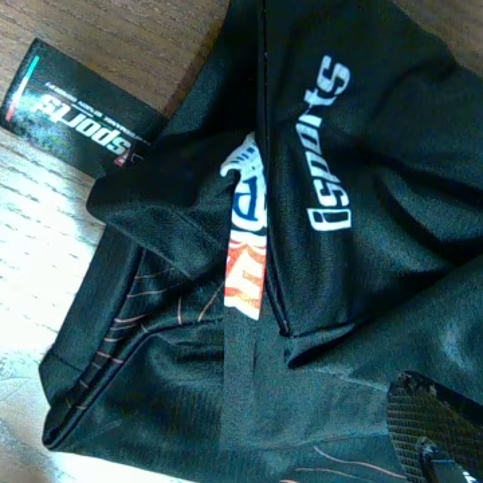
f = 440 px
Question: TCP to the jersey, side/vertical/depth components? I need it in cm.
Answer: Go 5.9cm to the right, 0.8cm up and 6.1cm forward.

